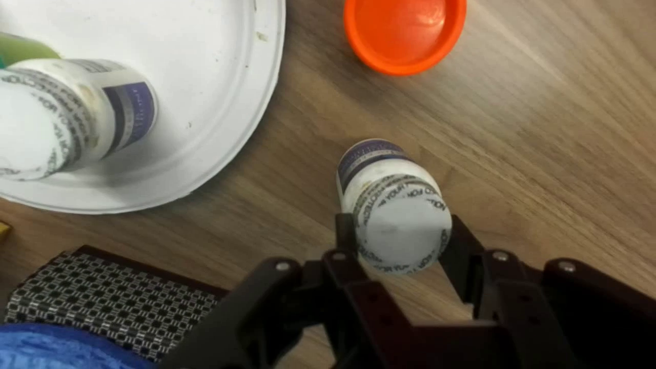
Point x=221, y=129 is 0.7 in above the table.
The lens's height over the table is 8.9 in.
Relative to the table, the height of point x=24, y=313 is 2.5 in.
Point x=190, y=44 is 0.0 in above the table.
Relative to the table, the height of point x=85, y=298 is 1.9 in.
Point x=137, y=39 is 0.0 in above the table.
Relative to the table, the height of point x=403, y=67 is 2.2 in.
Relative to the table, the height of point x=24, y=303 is 2.4 in.
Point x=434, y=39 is 2.0 in above the table.
